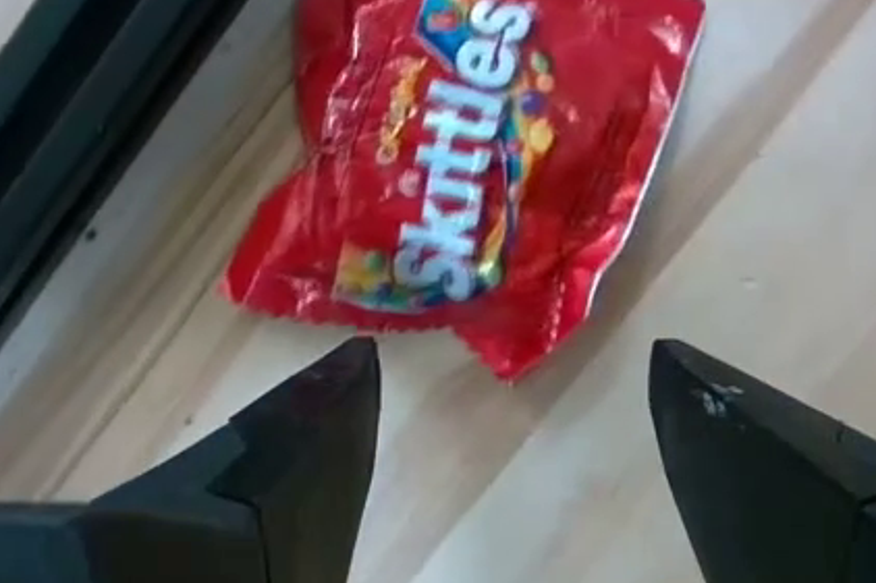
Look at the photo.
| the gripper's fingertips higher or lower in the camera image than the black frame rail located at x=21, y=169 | Lower. |
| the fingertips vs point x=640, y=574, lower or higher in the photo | Higher. |
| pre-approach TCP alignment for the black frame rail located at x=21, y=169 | 8 centimeters to the left, 3 centimeters up. |
